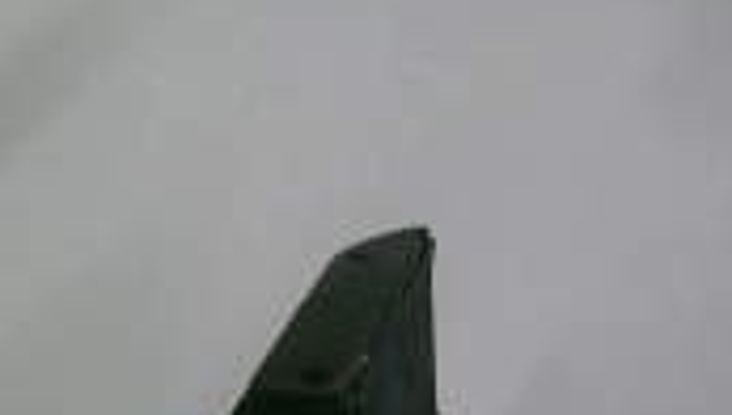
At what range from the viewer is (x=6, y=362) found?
187 millimetres

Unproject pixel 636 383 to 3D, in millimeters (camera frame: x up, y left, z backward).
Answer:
(-39, -60, -197)

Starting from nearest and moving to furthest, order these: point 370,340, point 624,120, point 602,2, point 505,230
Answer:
point 370,340 < point 505,230 < point 624,120 < point 602,2

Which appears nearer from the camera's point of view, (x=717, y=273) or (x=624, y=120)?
(x=717, y=273)

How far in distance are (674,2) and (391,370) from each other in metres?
0.211

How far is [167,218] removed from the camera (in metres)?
0.207

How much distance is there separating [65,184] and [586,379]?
11.8cm

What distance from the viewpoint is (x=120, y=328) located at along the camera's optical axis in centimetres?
19.3

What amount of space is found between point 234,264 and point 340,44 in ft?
0.220

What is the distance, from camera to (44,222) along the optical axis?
204mm

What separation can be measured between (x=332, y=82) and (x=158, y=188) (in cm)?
4.9

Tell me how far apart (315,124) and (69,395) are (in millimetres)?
81

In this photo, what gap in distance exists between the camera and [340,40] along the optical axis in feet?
0.787

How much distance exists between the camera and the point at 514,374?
19.5 centimetres

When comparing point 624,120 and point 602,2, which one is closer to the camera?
point 624,120

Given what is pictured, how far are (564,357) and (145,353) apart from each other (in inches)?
3.40

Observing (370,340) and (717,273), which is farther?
(717,273)

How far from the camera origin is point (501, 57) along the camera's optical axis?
0.243 meters

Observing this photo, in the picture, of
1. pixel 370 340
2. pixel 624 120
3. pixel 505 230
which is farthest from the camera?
pixel 624 120

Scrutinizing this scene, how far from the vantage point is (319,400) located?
75mm

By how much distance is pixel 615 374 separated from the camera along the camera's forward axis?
0.198m

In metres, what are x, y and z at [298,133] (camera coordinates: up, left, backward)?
(0.017, 0.014, -0.223)

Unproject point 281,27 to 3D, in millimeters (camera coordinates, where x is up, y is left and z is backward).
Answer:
(44, 19, -239)
